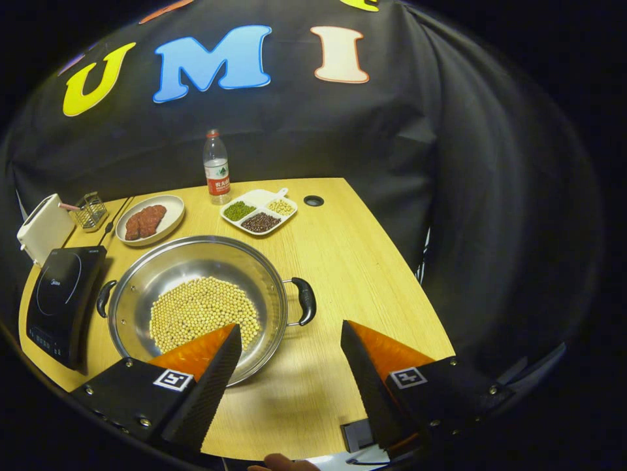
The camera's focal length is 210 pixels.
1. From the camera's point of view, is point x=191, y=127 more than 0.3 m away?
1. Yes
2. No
1
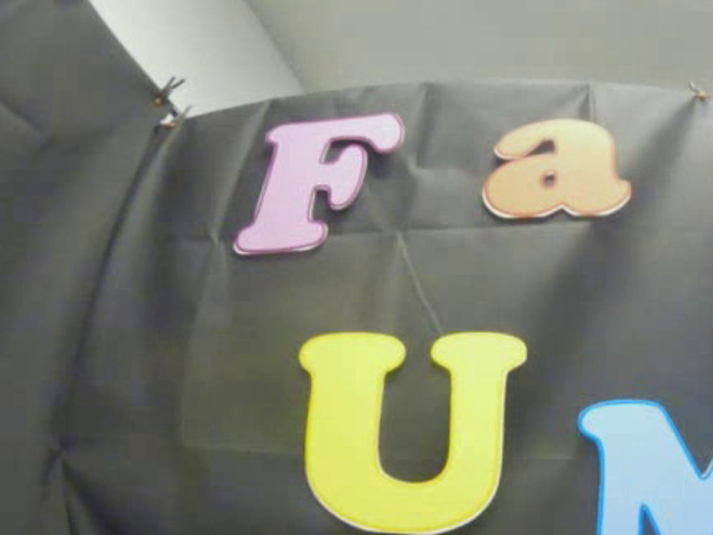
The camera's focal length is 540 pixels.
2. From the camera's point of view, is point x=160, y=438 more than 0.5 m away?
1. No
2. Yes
2
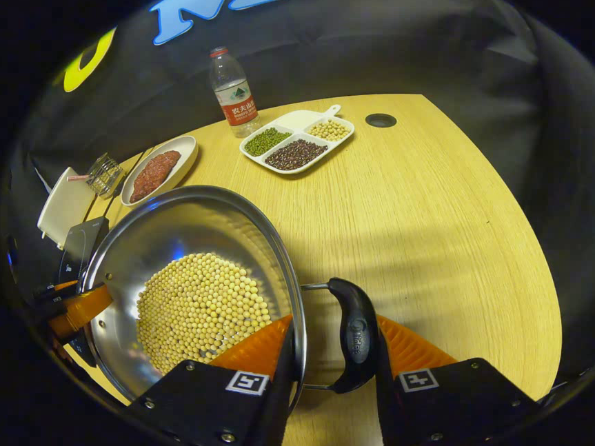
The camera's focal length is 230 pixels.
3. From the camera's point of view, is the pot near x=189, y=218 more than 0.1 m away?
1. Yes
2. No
1
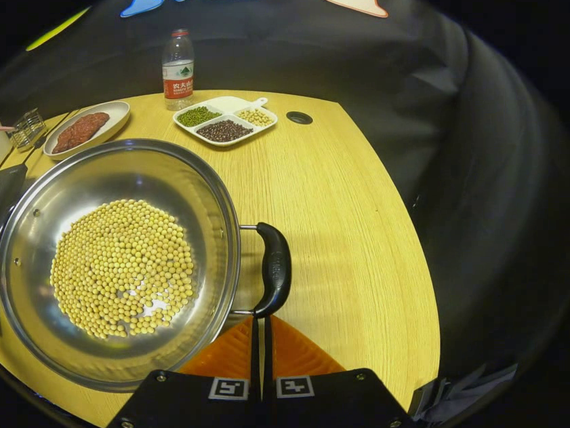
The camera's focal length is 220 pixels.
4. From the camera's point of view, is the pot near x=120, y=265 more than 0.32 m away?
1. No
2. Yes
1
